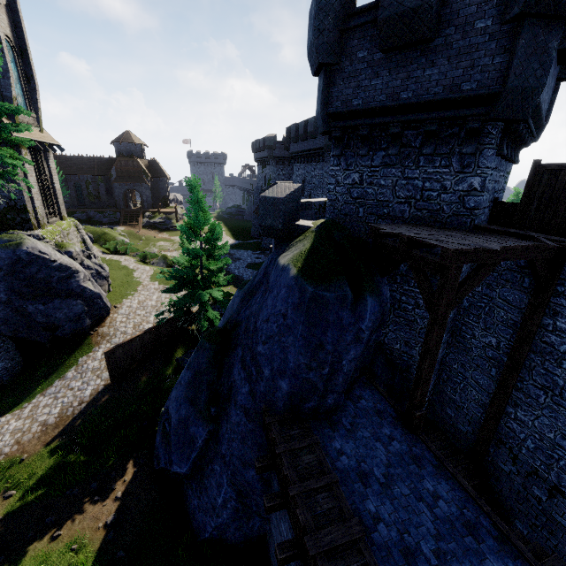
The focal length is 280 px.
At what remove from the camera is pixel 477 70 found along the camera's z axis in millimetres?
6660

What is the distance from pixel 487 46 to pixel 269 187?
981cm

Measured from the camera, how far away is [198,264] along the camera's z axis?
17.6 m

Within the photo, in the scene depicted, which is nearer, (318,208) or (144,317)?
(318,208)

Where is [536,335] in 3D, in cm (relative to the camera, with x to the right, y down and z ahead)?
(688, 143, 768)

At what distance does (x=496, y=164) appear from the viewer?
25.8ft

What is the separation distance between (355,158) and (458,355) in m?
7.78

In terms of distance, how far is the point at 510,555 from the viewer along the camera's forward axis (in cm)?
521

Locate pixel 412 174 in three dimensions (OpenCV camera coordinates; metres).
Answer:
(3.92, -3.28, 8.56)

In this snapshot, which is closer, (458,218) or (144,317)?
(458,218)

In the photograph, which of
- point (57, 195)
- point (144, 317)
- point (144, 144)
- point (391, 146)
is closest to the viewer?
point (391, 146)

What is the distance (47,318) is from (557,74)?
25.1 m

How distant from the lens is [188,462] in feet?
34.6

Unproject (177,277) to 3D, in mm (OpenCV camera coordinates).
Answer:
(-6693, -364, 17922)

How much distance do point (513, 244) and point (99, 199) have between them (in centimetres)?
6481

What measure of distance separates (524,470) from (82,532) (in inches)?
579

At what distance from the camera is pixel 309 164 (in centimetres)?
3067

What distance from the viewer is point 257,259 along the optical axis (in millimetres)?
41500

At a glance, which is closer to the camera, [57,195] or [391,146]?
[391,146]

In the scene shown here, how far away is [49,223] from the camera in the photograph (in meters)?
20.6

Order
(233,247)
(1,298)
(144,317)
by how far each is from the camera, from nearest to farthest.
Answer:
1. (1,298)
2. (144,317)
3. (233,247)

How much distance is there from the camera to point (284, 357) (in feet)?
27.2

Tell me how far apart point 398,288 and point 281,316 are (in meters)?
4.25
